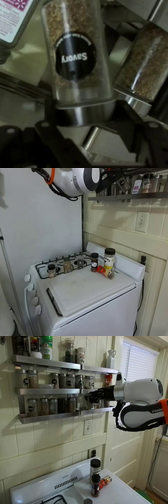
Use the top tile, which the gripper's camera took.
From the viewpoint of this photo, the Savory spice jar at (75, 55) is 14.7 cm away.
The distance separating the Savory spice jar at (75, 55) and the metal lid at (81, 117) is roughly 4.1 cm.
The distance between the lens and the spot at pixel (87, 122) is 14.6 cm.
